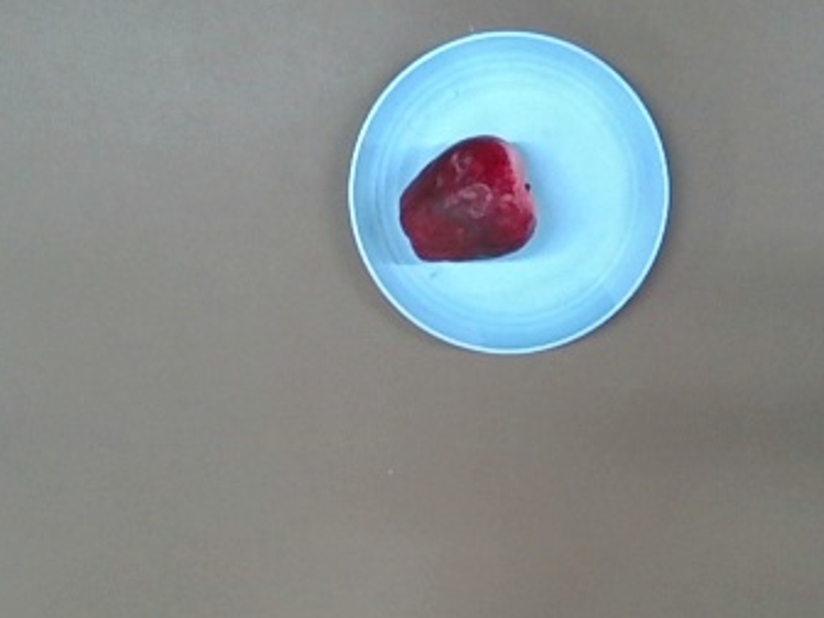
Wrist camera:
(1) Size comparison in the real world: which is bigger, the dark red apple or the blue plate at x=533, y=91?
Solution: The blue plate
(2) Which vertical direction in the image is the blue plate at x=533, y=91 from the dark red apple? Answer up or down.
Solution: Up
